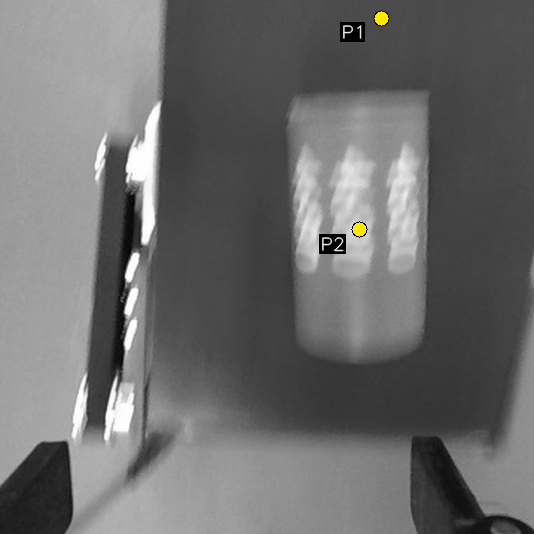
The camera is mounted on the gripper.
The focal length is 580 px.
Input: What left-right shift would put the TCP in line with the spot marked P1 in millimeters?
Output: Right: 45 mm
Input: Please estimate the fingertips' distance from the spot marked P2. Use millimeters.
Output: Approximately 74 mm
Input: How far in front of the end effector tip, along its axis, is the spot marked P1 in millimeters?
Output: Approximately 49 mm
